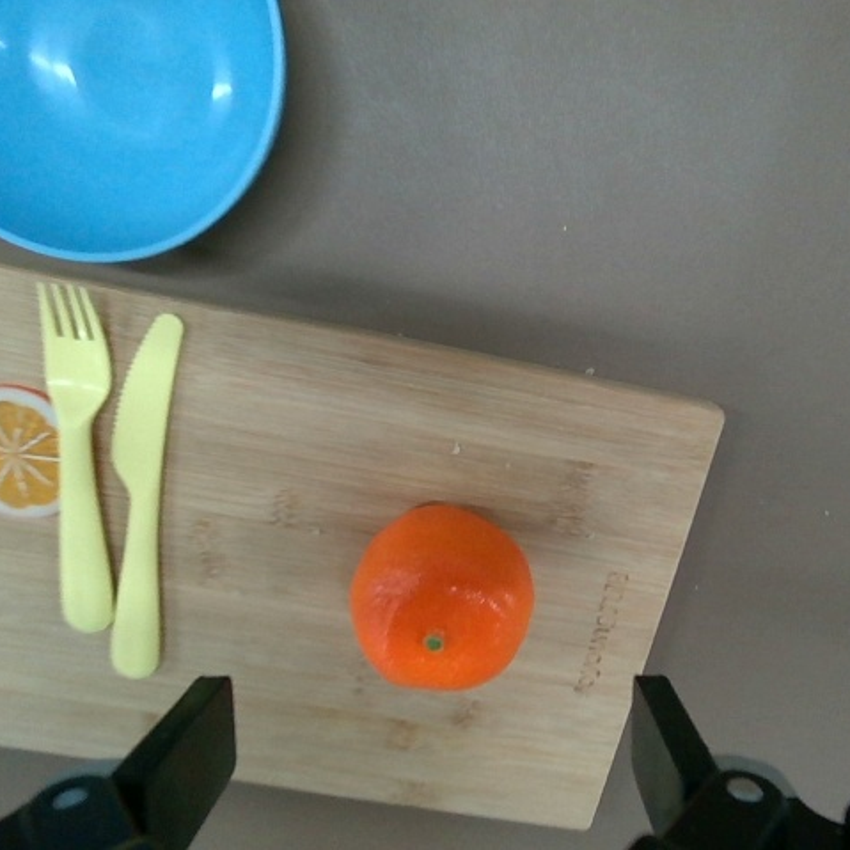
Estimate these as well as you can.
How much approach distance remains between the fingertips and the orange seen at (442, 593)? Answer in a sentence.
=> The gripper's remaining advance to be level with the orange seen at (442, 593) is 9.4 cm.
